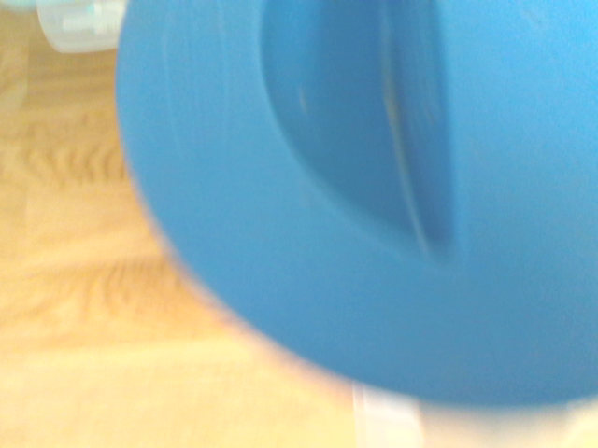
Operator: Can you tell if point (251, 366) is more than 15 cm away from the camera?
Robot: Yes.
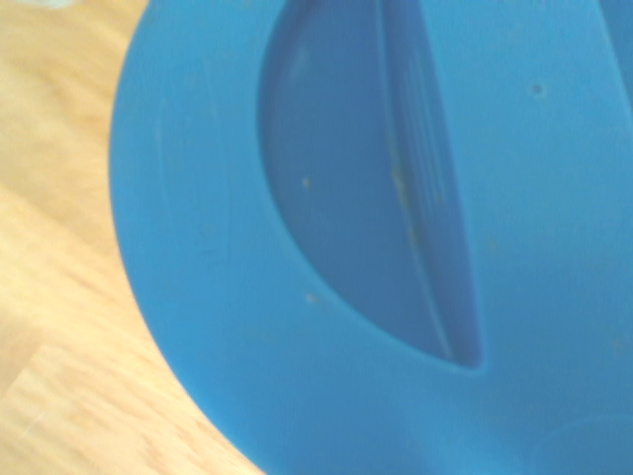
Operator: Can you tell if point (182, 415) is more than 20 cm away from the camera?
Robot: Yes.
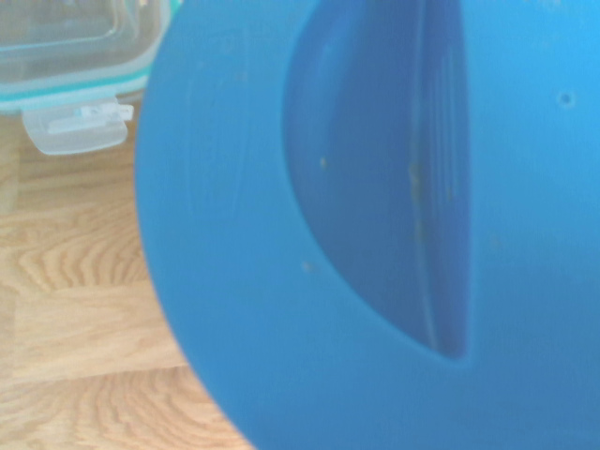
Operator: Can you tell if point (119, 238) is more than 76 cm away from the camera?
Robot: No.
